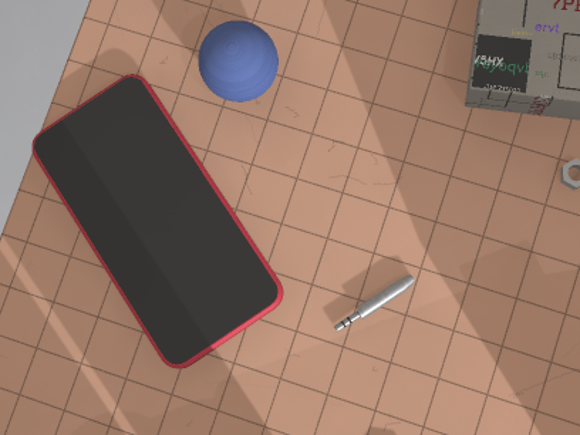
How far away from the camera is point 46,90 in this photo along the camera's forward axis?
1.19 m

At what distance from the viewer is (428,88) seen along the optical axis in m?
0.45

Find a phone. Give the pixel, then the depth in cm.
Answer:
(157, 222), 44.8 cm

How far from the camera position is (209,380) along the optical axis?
0.44 meters

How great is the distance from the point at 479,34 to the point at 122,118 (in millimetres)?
184

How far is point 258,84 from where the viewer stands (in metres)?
0.43

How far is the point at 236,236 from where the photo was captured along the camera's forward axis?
44.2cm

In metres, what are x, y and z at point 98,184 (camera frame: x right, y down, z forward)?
(-0.097, -0.017, 0.455)

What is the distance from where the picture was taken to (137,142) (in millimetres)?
457

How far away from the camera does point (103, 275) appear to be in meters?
0.46

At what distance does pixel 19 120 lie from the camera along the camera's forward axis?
1.18m

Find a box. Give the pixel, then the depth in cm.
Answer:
(548, 16), 42.2 cm

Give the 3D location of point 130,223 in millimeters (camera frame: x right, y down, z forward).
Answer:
(-80, 3, 449)
